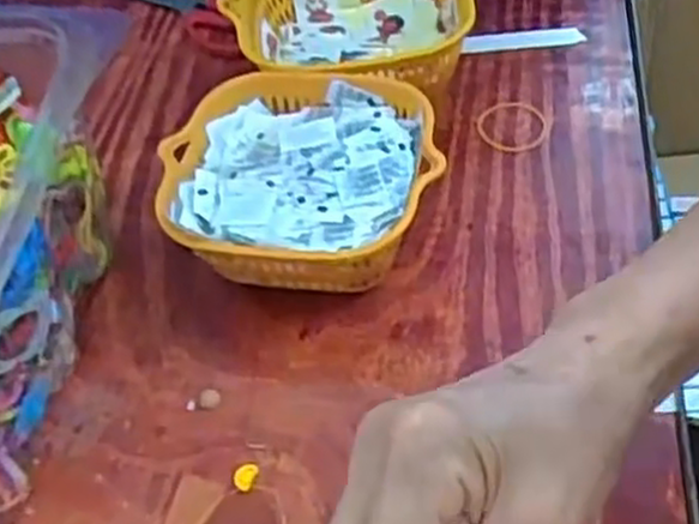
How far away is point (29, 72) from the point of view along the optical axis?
0.495 m

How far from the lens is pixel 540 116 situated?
57.9cm

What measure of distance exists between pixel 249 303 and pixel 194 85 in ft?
0.708

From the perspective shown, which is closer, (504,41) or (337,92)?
(337,92)

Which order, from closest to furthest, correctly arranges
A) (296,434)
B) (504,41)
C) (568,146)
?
(296,434) → (568,146) → (504,41)

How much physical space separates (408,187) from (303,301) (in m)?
0.088

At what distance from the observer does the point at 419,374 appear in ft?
1.534

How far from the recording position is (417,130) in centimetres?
50.9

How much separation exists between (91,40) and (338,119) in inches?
5.31

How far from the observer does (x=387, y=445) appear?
0.858ft

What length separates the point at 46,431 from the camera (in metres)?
0.479

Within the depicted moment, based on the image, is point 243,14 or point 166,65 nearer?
point 243,14

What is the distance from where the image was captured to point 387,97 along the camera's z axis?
20.79 inches

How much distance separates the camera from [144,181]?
1.953 ft

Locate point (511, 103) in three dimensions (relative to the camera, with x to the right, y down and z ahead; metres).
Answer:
(0.106, -0.104, 0.586)

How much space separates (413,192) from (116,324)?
18.2cm

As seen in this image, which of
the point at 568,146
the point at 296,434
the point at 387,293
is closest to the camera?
the point at 296,434

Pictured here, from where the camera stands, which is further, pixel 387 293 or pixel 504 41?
pixel 504 41

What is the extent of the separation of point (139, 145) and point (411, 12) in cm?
20.3

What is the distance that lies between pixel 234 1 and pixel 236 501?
316 millimetres

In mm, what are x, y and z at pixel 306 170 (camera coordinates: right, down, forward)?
(-23, -49, 499)

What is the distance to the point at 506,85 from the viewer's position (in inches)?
23.91

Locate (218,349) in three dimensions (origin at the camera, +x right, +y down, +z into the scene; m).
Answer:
(-0.069, 0.047, 0.499)
